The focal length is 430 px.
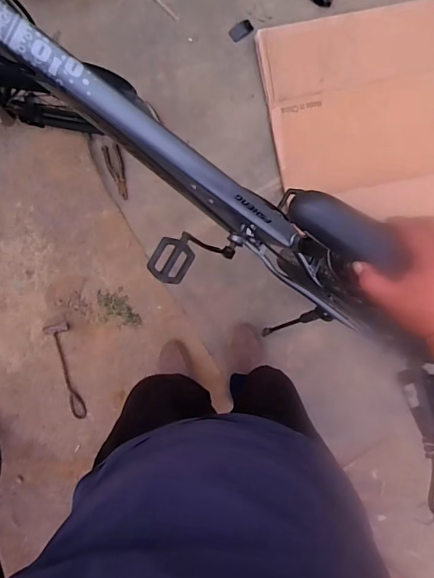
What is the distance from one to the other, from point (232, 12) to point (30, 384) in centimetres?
125.2

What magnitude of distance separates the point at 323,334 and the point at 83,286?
74.4cm

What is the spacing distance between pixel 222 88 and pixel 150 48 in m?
0.235

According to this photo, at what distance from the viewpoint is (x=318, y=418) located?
1.332 m

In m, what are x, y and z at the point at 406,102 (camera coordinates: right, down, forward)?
(0.534, -0.527, 1.209)

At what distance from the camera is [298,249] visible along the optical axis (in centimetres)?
73.1

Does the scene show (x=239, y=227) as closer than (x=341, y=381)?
Yes

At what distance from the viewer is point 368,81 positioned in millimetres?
1196

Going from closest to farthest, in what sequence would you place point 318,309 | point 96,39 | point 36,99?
point 36,99, point 318,309, point 96,39

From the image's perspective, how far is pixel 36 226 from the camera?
1.286 m

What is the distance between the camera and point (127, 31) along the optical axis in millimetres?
1230

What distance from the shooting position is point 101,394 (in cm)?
132.1

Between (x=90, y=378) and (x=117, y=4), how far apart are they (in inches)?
43.14

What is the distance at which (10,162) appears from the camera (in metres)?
1.276

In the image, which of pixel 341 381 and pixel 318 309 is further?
pixel 341 381

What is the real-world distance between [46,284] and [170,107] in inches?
25.44

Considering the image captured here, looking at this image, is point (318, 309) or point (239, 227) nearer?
point (239, 227)

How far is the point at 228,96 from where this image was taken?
126.6 cm

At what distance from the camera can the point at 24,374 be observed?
4.306 feet

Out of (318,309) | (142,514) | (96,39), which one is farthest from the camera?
(96,39)

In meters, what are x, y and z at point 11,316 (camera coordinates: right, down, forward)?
(-0.625, 0.082, 1.302)

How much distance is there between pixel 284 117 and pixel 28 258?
86.5 cm
